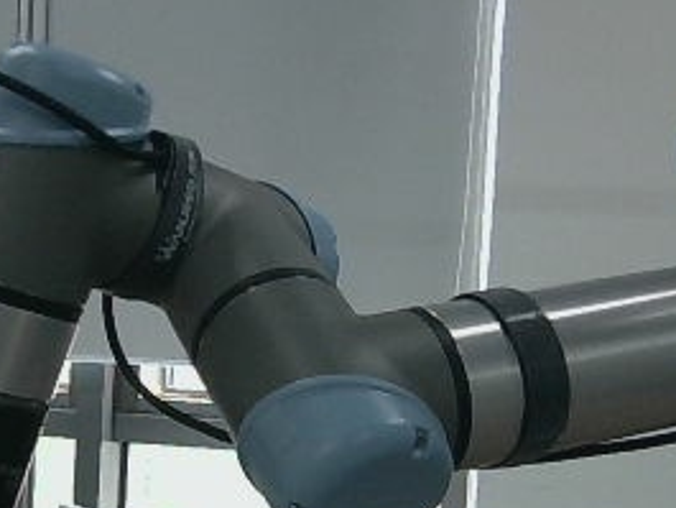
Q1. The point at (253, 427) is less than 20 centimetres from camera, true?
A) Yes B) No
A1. B) No

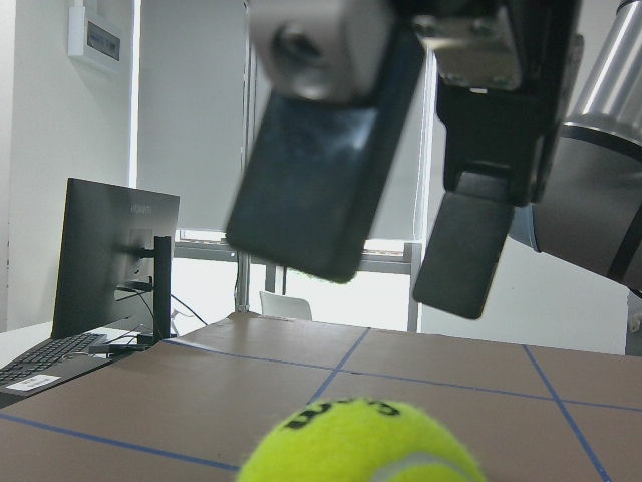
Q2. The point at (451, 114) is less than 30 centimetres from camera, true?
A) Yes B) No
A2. A) Yes

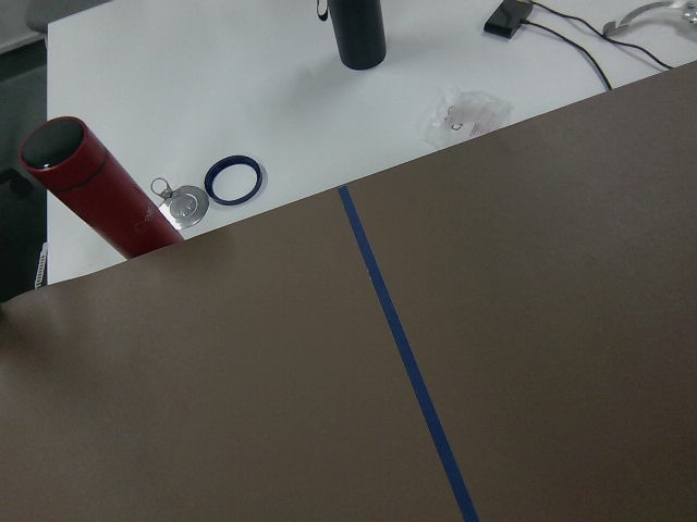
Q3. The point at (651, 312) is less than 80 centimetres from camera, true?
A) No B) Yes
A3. B) Yes

